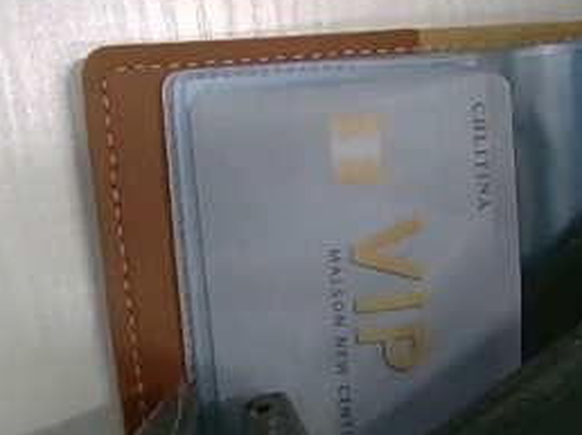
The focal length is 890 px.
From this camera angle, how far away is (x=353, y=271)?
0.494 ft

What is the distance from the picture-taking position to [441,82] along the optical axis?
0.152m

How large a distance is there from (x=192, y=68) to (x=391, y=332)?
56 millimetres

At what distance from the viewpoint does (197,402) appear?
0.140 m

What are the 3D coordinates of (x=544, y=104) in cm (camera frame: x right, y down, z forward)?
(4.6, -2.0, 16.2)

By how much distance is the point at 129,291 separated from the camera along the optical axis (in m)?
0.146

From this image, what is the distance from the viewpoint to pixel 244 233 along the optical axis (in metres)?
0.147

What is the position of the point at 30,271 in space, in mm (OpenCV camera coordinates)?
(-42, 9, 142)

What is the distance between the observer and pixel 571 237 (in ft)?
0.524

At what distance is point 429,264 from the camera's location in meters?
0.154

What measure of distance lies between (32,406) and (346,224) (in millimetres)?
60

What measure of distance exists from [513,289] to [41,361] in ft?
0.270

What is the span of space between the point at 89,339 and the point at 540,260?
8.2 centimetres

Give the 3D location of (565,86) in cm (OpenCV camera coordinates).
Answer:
(4.9, -2.3, 16.3)

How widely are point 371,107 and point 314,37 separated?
0.020 m

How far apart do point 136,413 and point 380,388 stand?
0.139ft

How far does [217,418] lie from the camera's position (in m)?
0.148

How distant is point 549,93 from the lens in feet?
0.532
